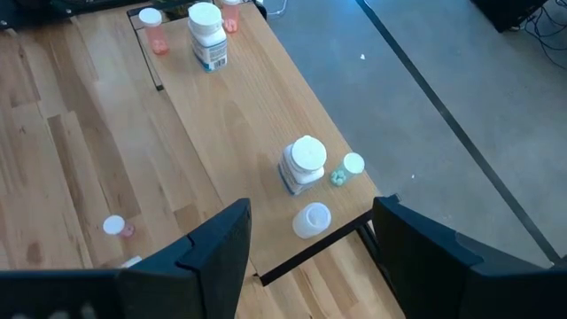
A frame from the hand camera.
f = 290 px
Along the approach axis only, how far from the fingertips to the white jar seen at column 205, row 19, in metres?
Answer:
Estimated 0.297 metres.
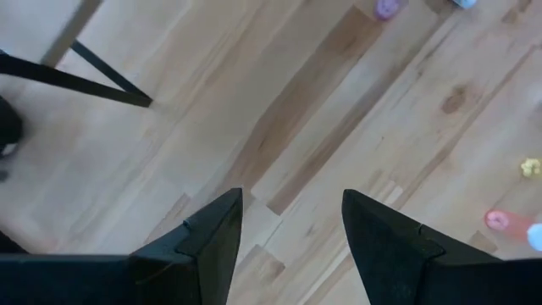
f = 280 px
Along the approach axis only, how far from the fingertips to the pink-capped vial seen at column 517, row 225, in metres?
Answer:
Estimated 0.165 metres.
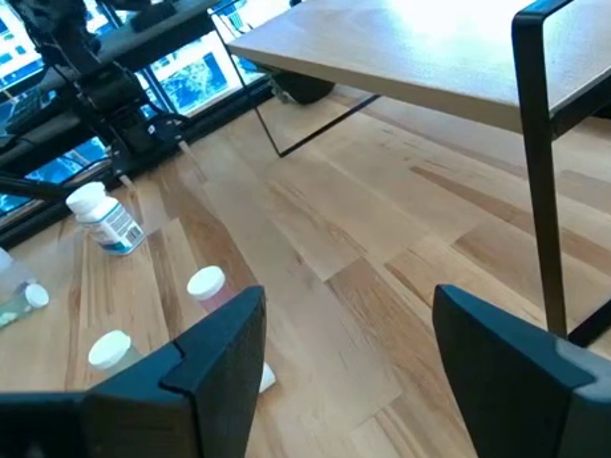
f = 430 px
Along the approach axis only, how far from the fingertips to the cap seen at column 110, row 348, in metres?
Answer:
Estimated 0.142 metres.
